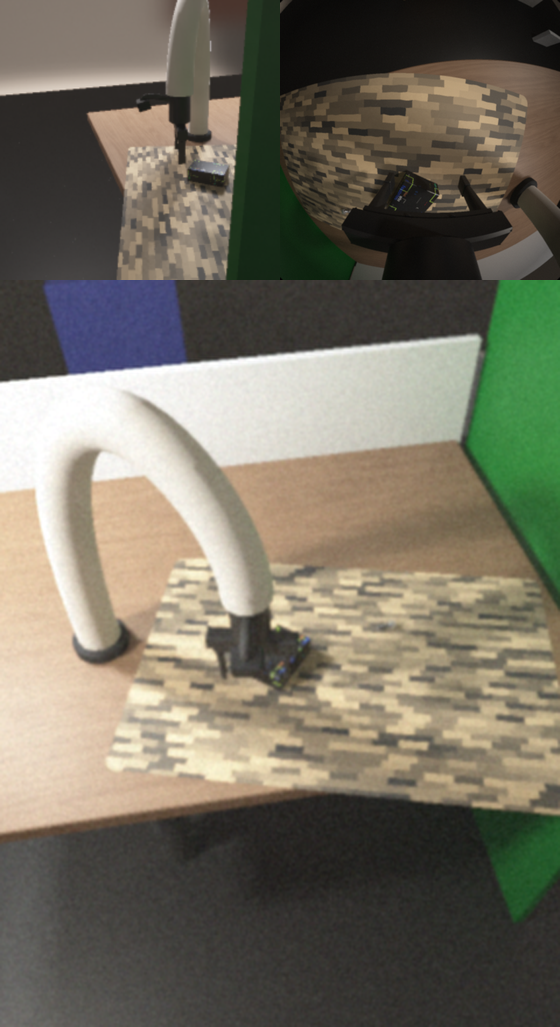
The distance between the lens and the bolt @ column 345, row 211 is 23.4 cm.
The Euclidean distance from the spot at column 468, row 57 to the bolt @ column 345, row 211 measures 125.9 cm.
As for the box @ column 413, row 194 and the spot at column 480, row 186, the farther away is the spot at column 480, row 186.
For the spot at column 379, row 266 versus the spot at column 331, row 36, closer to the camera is the spot at column 379, row 266.
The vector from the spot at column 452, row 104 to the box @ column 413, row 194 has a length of 15.1 cm.
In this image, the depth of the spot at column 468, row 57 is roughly 84.8 cm.
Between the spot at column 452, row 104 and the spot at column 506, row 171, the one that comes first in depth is the spot at column 452, row 104.
